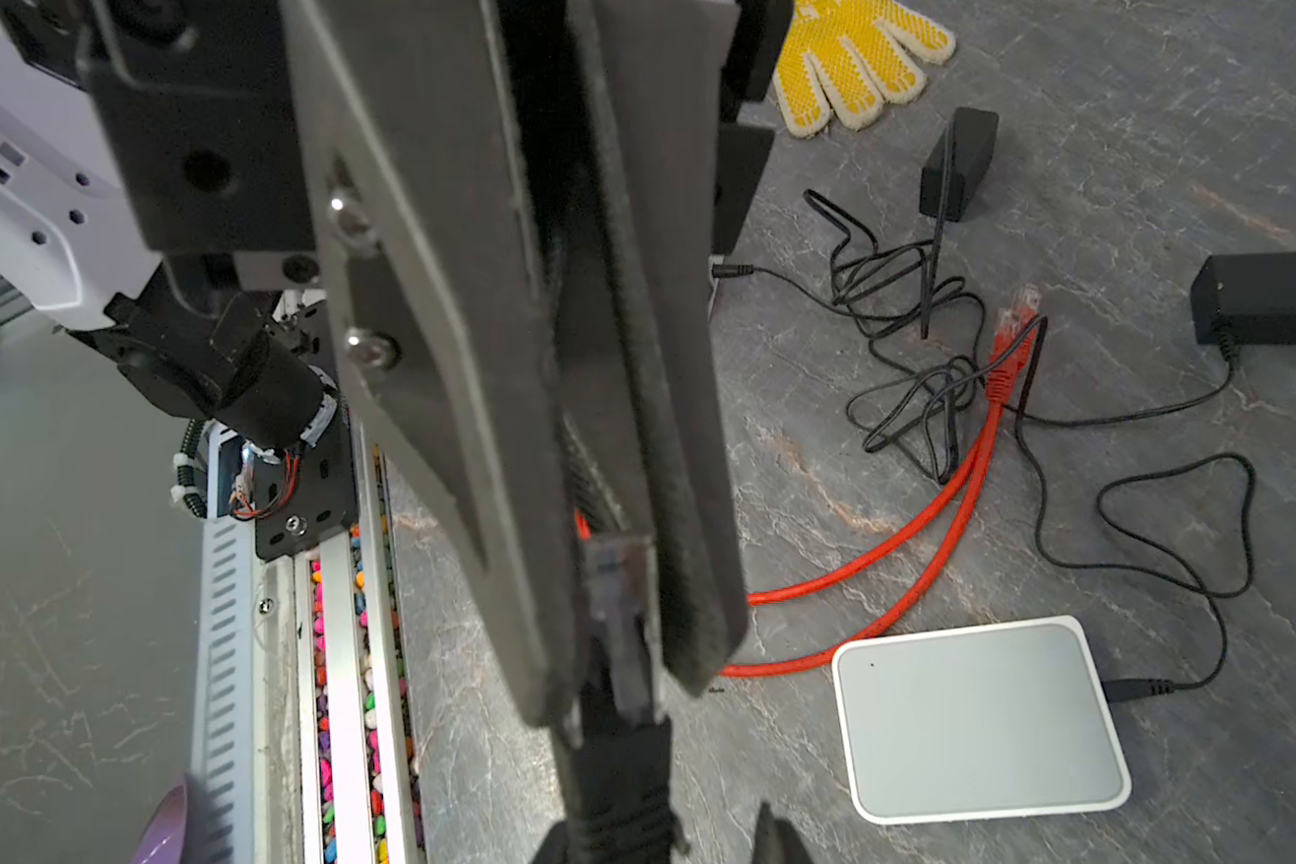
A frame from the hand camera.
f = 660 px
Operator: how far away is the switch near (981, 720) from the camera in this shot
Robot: The depth is 0.28 meters.
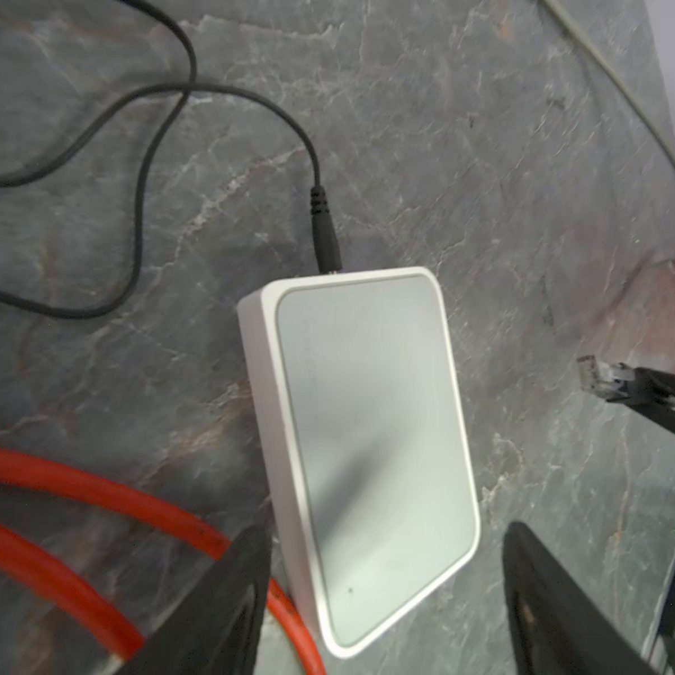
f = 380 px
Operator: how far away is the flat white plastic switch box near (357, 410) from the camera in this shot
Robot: The depth is 0.12 meters.
